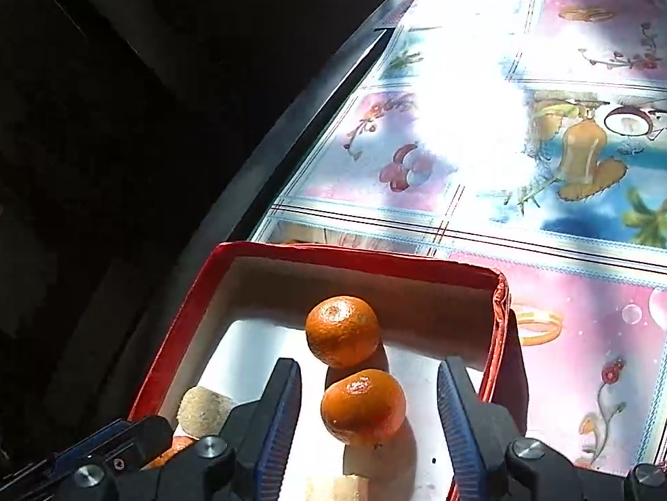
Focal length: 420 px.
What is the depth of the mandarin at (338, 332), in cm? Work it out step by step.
Real span ≈ 3.6 cm
Endpoints: (307, 340), (378, 322)
Span in the image = sqrt((378 - 307)^2 + (340 - 322)^2) = 73 px
Distance = focal length * real span / span in the image = 420 * 3.6 / 73 = 20.7 cm
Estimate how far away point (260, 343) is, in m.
0.249
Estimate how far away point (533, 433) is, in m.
0.156
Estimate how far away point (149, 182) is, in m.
1.407
